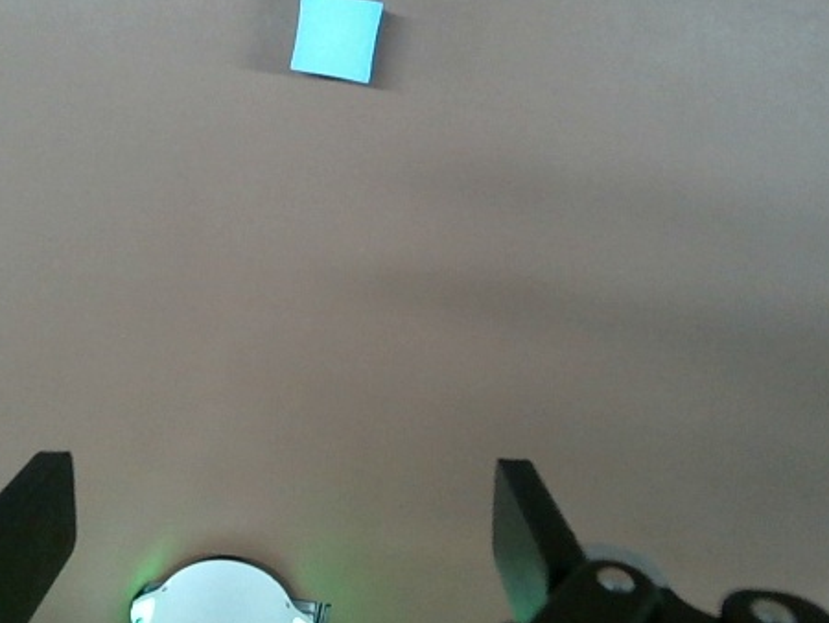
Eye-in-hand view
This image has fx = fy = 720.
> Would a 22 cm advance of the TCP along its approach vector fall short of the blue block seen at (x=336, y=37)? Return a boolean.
true
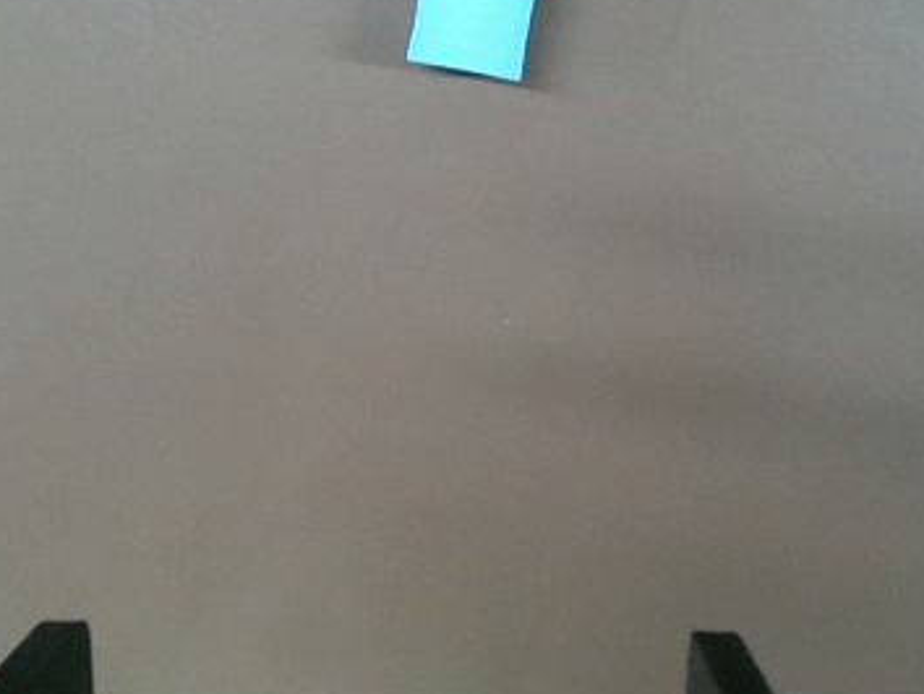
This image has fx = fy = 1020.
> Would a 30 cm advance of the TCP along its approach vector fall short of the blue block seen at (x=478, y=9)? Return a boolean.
true
